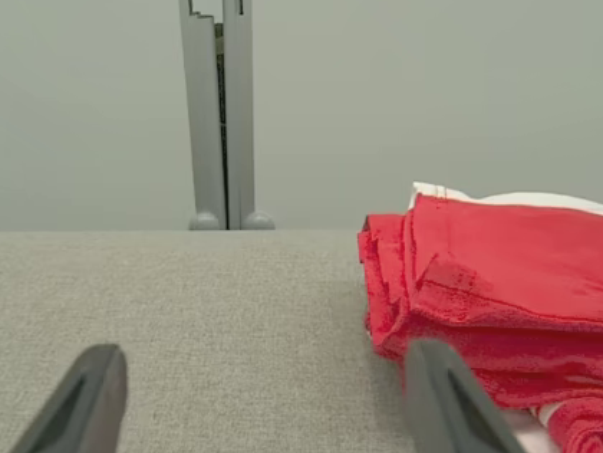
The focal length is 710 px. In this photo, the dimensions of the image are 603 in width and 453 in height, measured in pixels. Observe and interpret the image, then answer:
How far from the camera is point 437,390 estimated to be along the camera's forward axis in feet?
0.319

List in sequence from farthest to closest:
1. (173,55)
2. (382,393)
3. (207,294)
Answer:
1. (173,55)
2. (207,294)
3. (382,393)

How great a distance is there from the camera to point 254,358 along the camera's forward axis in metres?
0.351

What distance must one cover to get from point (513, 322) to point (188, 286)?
8.65 inches

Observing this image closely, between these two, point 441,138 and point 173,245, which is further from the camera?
point 441,138

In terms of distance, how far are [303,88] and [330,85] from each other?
0.031m

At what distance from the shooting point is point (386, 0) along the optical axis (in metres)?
0.799

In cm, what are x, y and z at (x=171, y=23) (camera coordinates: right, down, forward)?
(-14.7, -22.6, 81.2)

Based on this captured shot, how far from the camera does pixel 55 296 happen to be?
40.5 centimetres

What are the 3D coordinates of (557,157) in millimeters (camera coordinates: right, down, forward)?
(296, -78, 868)

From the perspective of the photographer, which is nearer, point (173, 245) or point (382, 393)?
point (382, 393)

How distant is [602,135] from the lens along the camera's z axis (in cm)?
85.9

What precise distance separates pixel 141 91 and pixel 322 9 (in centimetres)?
22.5

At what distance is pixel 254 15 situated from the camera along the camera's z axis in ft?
2.635

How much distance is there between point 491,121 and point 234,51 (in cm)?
30.4

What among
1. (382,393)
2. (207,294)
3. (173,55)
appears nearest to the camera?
(382,393)

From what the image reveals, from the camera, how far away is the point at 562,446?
0.254 metres

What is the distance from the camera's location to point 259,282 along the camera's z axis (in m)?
0.430

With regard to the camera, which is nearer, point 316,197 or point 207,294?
point 207,294

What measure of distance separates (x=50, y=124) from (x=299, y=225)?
327 mm

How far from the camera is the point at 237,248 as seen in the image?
48.8 centimetres

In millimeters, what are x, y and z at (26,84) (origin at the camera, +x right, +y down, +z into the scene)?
(-324, -168, 832)

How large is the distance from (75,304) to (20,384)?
81mm
